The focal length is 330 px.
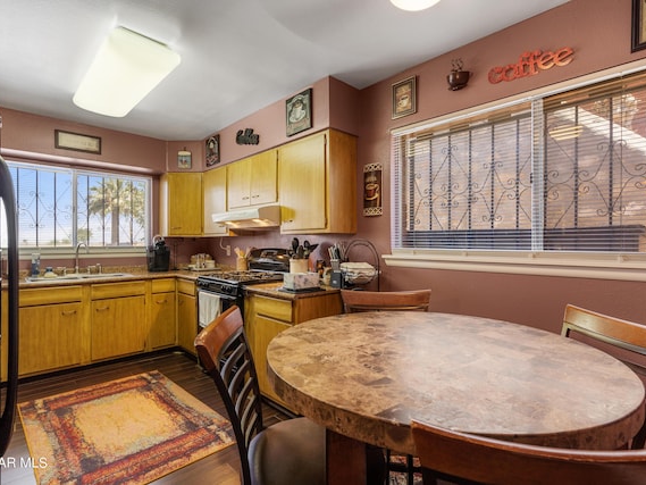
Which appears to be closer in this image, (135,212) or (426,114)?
(426,114)

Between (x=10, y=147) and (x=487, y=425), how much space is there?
445 cm

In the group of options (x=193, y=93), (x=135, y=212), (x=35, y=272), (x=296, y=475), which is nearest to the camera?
(x=296, y=475)

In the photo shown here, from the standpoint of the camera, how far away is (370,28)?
200 centimetres

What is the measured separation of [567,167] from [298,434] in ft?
6.28

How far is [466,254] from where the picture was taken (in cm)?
219

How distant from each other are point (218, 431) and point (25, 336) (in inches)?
85.3

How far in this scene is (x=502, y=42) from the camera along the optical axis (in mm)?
1998

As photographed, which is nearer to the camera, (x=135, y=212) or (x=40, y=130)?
(x=40, y=130)

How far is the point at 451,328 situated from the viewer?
1.37 metres

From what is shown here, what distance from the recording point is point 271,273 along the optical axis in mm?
3473

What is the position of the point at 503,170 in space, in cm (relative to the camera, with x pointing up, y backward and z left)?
(45, -204, -113)

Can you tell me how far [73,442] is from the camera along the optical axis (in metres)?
2.10

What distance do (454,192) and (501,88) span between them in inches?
27.0

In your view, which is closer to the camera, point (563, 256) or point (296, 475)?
point (296, 475)

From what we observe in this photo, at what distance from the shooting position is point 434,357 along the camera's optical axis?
1.04 metres

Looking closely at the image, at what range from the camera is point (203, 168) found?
430 cm

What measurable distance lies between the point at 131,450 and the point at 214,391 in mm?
849

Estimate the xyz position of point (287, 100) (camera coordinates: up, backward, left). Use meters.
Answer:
(1.27, -2.97, 0.31)

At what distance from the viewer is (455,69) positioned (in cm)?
219

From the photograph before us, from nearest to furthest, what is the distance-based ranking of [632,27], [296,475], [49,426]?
1. [296,475]
2. [632,27]
3. [49,426]

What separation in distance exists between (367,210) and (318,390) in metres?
2.07

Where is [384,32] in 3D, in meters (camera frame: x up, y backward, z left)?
(1.30, -2.04, -0.38)
